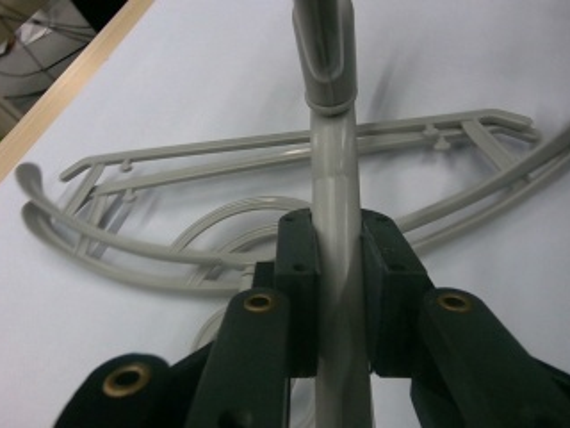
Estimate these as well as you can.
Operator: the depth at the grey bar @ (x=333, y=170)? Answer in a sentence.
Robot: From the lens, the grey bar @ (x=333, y=170) is about 0.113 metres away.
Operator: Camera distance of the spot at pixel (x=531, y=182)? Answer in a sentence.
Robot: From the viewpoint of this photo, the spot at pixel (x=531, y=182) is 0.226 metres away.
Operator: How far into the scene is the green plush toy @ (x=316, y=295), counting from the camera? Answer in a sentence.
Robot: There isn't a green plush toy in this view.
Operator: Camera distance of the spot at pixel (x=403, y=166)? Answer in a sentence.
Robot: The spot at pixel (x=403, y=166) sits 0.271 metres from the camera.
